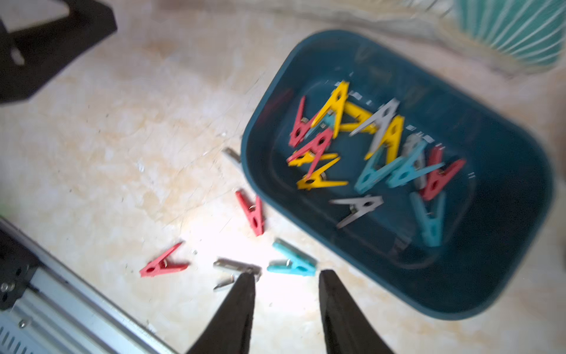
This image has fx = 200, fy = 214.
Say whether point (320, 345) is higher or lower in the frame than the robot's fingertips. Point (320, 345) is lower in the frame.
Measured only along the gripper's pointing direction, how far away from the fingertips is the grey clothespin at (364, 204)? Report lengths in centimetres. About 12.4 centimetres.
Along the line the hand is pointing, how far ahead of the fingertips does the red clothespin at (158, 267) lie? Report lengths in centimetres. Estimated 10.3 centimetres.
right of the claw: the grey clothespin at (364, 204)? yep
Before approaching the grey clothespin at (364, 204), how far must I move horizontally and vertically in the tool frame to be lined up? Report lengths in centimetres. To center the grey clothespin at (364, 204) on the tool axis, the gripper moves 8.8 centimetres to the right and 4.0 centimetres down.
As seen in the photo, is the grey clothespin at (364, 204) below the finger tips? Nope.
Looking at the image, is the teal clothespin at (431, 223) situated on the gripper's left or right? Right!
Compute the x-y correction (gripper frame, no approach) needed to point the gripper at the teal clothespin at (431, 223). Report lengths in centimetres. Go 15.6 centimetres to the right and 5.1 centimetres down.
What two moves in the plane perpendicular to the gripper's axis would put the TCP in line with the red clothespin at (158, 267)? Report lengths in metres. The sideways and vertical offset from the gripper's axis to the red clothespin at (158, 267) is 0.155 metres to the left and 0.113 metres down.
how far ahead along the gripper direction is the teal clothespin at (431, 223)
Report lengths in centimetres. Around 10.8 centimetres forward.
